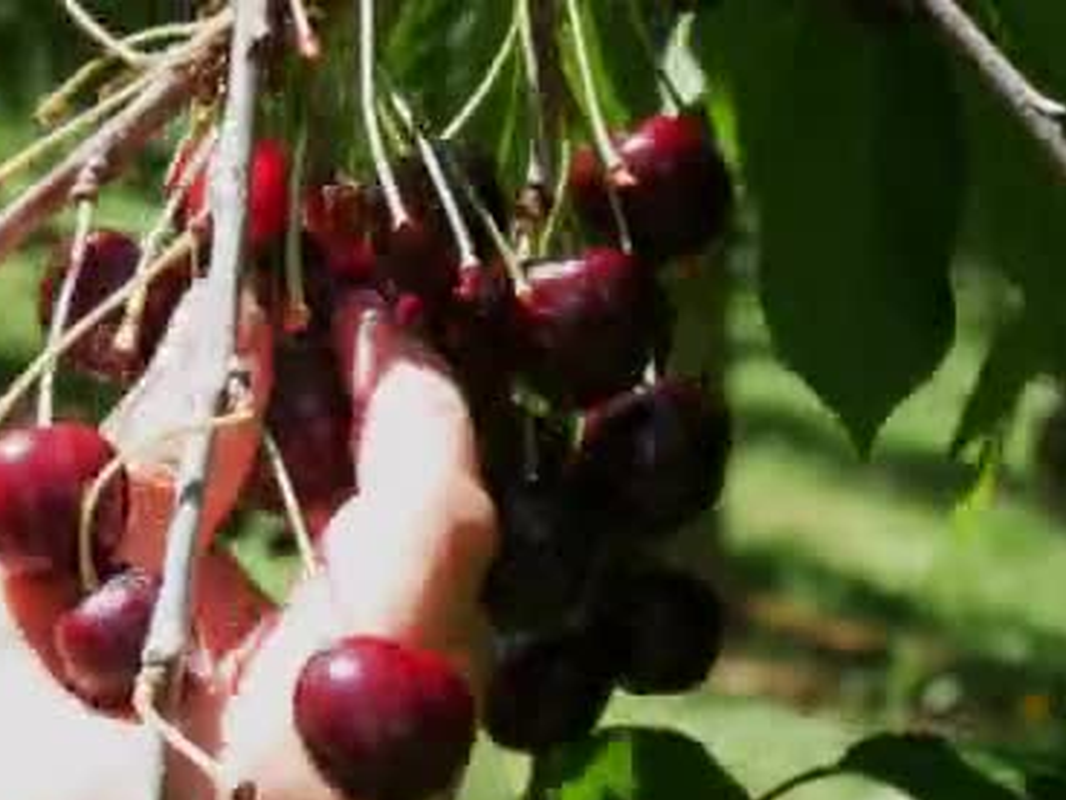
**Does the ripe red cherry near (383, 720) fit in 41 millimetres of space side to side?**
Yes.

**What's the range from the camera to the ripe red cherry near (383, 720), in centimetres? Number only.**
59.4

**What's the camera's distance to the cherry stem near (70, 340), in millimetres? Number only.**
623

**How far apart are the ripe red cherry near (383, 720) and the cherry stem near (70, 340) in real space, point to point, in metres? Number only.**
0.068

